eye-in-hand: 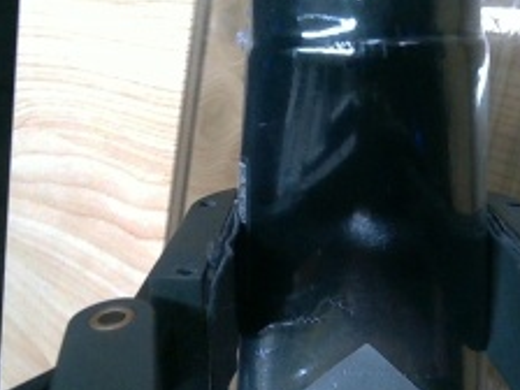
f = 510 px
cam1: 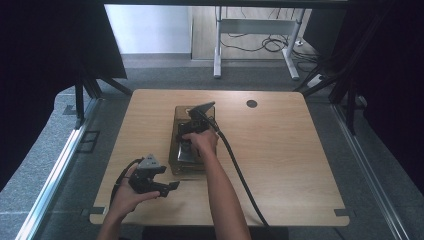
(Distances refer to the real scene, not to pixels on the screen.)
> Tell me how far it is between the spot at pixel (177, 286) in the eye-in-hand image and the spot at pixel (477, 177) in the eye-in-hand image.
Close to 5 centimetres.
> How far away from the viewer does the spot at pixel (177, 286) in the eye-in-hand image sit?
Looks like 7 centimetres.
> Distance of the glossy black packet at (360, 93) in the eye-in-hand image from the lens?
That's 8 centimetres.
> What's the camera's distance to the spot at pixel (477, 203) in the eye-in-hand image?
The spot at pixel (477, 203) in the eye-in-hand image sits about 8 centimetres away.
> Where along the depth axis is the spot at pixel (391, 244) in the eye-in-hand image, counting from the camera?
Approximately 8 centimetres.
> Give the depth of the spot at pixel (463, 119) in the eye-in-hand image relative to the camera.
8 centimetres, roughly.
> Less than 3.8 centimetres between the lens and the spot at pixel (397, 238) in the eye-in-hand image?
No.
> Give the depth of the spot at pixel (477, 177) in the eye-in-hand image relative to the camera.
8 centimetres or so.
